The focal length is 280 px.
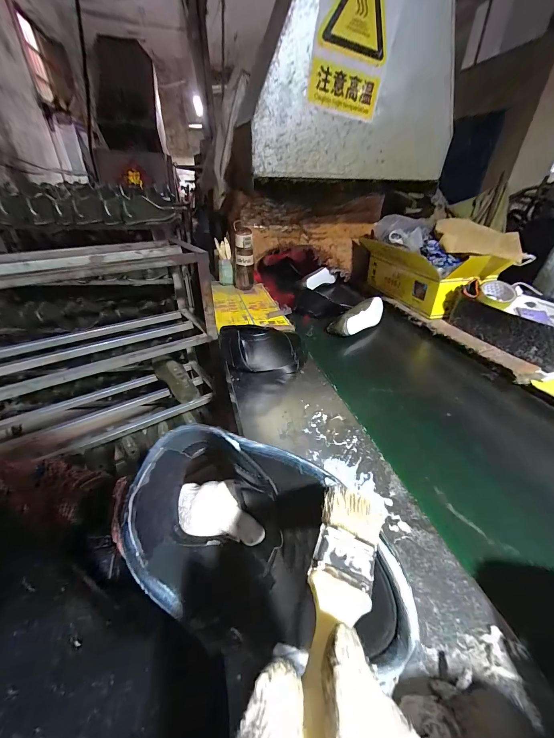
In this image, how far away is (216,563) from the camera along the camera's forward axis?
290mm

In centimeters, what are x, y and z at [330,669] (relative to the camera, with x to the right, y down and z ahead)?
(2.2, 12.6, 11.9)

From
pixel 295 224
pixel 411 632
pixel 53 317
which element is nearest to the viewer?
pixel 411 632

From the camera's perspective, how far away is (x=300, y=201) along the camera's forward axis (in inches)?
40.36

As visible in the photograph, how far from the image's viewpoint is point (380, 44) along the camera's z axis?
0.71 meters

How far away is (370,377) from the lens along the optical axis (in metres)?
0.78

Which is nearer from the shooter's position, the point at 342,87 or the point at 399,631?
the point at 399,631

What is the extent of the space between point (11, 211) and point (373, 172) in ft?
4.09

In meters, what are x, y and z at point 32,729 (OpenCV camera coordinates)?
(-0.132, 0.195, 0.153)

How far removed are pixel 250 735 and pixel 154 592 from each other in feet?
0.58

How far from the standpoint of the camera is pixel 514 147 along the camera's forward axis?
176.2 cm

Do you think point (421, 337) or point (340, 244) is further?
point (340, 244)

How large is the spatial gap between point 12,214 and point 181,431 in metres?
1.28

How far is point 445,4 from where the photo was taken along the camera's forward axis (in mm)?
670

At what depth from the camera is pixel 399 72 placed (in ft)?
2.39

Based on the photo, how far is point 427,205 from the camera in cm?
157.2

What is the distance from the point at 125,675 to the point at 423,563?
32.1 cm

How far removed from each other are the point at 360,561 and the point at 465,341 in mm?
841

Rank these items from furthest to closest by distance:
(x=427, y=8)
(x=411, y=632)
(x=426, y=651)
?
(x=427, y=8) → (x=426, y=651) → (x=411, y=632)

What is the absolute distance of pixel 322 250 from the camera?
1.19 metres

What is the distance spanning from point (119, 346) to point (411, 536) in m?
0.74

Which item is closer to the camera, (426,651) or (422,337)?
(426,651)

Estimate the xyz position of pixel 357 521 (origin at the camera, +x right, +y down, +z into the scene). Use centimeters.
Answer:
(5.3, 10.0, 18.7)
